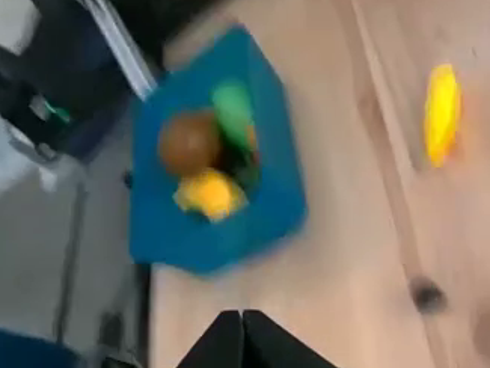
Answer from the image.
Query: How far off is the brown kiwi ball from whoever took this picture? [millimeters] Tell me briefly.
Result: Depth: 380 millimeters.
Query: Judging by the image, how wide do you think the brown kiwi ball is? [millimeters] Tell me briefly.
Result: Around 49 millimeters across.
